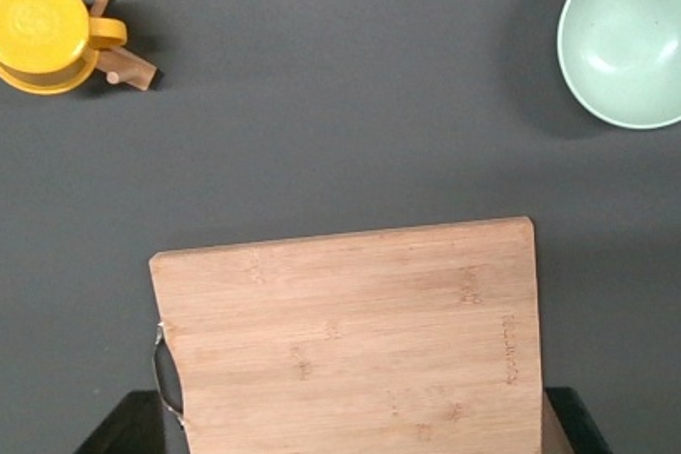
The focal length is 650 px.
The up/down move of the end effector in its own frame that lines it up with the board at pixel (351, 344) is 11.4 cm down.
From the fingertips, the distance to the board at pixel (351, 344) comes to 41.7 cm.
